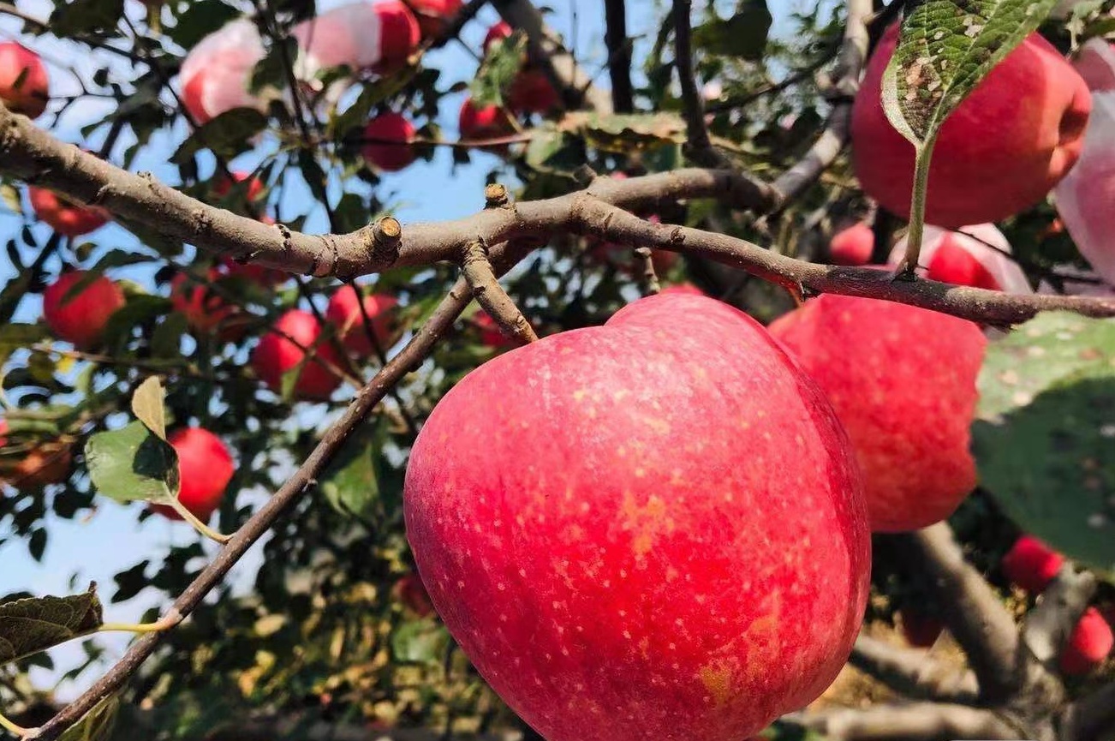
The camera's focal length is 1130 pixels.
| the red apple at (979,139) est. width (inches) | 3 |
| approx. length of the ripe apple at (896,398) (inches) | 3 |
| camera depth of the red apple at (979,139) (inches) | 14 |
